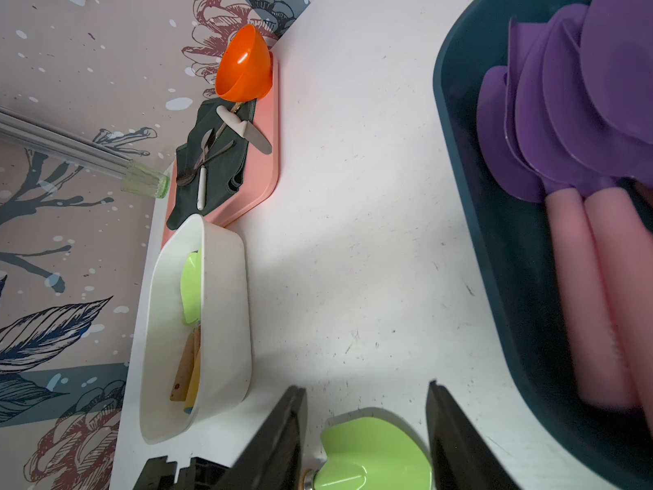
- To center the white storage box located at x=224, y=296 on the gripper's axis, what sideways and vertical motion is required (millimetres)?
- 168 mm left; 114 mm down
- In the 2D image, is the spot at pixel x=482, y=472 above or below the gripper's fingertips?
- below
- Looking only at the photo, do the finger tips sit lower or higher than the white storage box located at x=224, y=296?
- lower
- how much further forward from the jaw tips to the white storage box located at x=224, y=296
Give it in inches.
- 8.0 in
